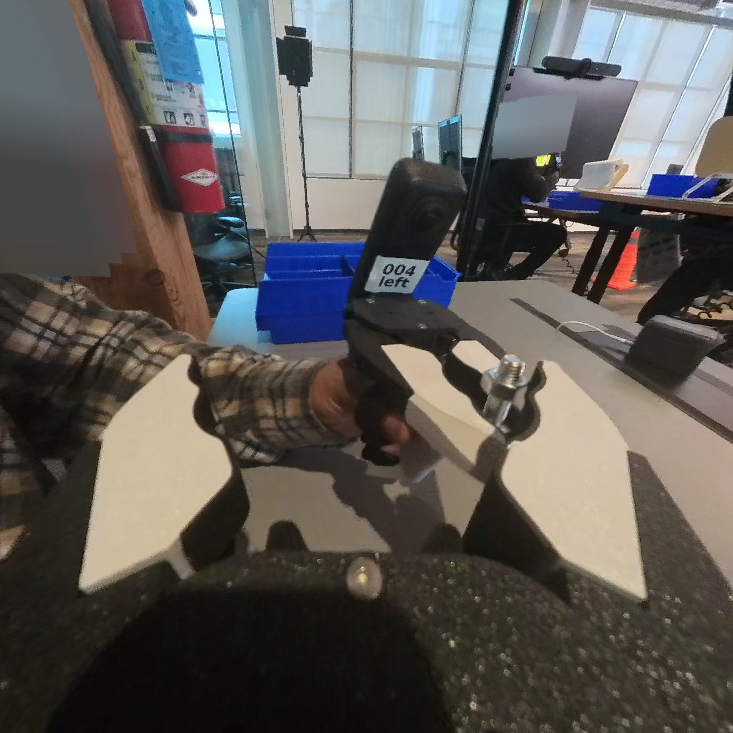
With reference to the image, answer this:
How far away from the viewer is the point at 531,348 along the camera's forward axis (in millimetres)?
481

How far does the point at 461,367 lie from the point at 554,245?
2.69 m

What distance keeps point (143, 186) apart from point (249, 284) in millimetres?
1897

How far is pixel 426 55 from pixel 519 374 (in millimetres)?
5703

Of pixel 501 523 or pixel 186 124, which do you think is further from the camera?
pixel 186 124

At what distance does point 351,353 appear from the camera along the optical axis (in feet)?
0.56

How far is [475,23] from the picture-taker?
3953 mm

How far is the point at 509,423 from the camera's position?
0.14m

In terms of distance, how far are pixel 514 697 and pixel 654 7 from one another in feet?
23.99

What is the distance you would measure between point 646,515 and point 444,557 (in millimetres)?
45

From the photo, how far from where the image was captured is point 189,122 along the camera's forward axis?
0.54 m

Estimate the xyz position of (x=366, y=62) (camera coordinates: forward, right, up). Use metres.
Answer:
(3.956, 0.002, 3.917)

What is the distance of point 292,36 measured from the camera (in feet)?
8.21

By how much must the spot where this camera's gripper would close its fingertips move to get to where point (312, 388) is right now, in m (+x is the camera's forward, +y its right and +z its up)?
(0.077, -0.039, -0.025)

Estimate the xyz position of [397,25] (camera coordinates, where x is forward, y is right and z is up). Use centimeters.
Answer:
(382.7, 38.2, 424.4)

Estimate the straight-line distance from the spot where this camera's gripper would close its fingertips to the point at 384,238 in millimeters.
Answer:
79

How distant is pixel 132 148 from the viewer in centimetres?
51.7

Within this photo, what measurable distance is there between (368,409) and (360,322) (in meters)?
0.05

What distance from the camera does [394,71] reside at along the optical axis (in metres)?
4.06

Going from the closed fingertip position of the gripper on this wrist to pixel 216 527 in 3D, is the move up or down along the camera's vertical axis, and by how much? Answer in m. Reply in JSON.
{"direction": "down", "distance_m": 0.043}

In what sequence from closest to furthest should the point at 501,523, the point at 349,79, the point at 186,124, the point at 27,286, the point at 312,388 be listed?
the point at 501,523, the point at 312,388, the point at 27,286, the point at 186,124, the point at 349,79

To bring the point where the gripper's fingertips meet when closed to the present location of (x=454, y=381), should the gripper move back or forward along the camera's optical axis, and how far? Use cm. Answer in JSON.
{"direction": "forward", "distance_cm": 2.9}

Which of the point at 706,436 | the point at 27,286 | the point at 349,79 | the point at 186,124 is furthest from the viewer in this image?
the point at 349,79

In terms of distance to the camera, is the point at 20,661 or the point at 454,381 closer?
the point at 20,661

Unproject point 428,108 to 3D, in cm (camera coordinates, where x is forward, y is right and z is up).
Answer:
(434.0, 87.5, 364.5)

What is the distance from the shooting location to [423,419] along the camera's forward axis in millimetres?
135

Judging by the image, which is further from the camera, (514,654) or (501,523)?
(501,523)
